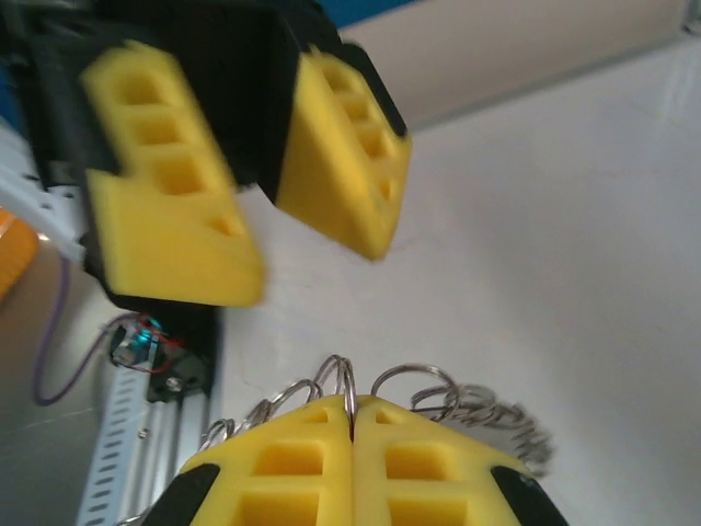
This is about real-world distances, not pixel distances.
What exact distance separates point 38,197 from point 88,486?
257mm

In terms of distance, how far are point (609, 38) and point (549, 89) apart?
0.18 m

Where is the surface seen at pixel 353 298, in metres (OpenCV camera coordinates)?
(0.005, 0.036, 0.440)

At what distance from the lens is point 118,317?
0.51m

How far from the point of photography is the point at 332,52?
0.13 metres

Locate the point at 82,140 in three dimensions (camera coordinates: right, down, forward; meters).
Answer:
(-0.053, -0.024, 0.085)

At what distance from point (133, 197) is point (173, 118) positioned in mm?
23

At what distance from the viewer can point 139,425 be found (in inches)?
16.16

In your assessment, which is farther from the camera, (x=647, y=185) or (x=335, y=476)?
(x=647, y=185)

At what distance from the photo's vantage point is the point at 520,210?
1.488ft

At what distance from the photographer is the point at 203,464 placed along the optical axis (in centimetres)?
6.4

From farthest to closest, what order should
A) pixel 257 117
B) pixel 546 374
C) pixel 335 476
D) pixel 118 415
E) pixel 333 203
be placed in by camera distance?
pixel 118 415
pixel 546 374
pixel 257 117
pixel 333 203
pixel 335 476

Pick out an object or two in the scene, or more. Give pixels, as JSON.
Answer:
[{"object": "top ring", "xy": [351, 382]}]

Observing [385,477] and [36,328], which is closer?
[385,477]

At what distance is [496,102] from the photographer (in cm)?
61.6

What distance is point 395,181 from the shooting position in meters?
0.12

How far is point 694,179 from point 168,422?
559 millimetres

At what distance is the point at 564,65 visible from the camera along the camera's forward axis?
670 millimetres
